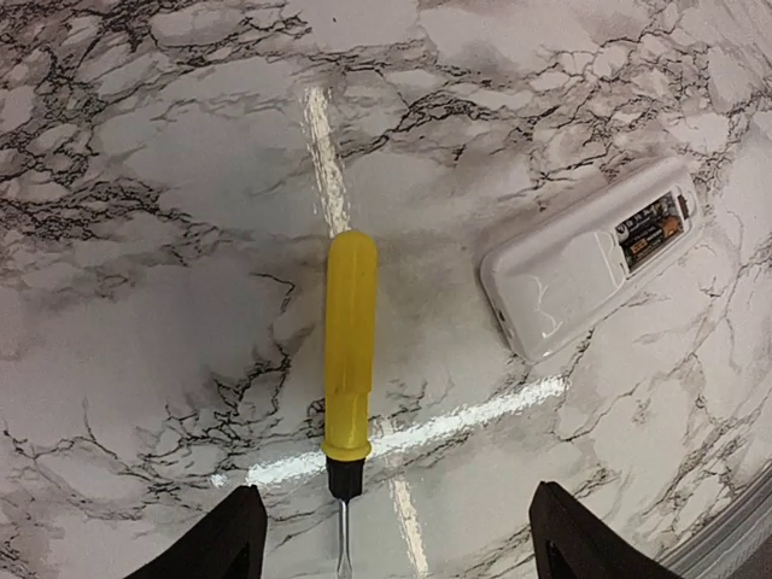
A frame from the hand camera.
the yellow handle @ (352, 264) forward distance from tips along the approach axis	65 millimetres
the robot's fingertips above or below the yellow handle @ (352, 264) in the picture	below
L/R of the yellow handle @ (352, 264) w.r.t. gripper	left
